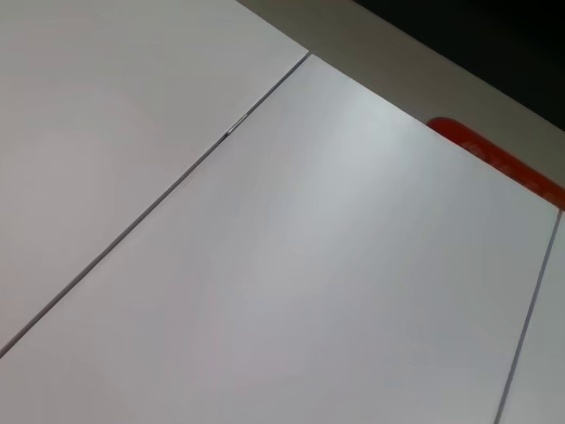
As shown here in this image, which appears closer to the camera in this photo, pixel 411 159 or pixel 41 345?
pixel 41 345

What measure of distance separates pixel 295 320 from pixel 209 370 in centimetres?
8.2

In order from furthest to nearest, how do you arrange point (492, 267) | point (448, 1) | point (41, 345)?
point (448, 1) > point (492, 267) > point (41, 345)

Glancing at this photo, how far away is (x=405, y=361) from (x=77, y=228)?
0.28m

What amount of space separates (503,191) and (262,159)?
0.841 ft

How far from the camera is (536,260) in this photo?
2.108 feet

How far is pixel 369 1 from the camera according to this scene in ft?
5.50

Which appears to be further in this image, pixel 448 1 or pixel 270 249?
pixel 448 1

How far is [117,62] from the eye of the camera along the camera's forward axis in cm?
62.4

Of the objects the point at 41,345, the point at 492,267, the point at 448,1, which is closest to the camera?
the point at 41,345

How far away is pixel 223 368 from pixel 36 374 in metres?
0.13

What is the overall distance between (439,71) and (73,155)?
1.28 metres

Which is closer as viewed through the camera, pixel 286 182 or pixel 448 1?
pixel 286 182

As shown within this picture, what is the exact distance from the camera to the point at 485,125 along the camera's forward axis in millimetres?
1589

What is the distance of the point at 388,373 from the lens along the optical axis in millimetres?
537

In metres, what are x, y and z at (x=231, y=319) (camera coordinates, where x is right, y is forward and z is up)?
(-0.040, 0.523, -0.085)

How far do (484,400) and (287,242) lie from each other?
0.690ft

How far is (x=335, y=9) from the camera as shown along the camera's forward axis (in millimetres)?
1678

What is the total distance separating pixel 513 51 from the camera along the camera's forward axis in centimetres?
155.8

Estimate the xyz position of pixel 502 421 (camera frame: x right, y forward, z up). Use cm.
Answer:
(18.1, 54.9, -17.3)

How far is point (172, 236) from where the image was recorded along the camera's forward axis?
0.55 m

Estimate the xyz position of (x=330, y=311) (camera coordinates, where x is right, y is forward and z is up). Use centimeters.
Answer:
(4.0, 55.1, -8.3)

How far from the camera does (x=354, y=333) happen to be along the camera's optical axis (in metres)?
0.55
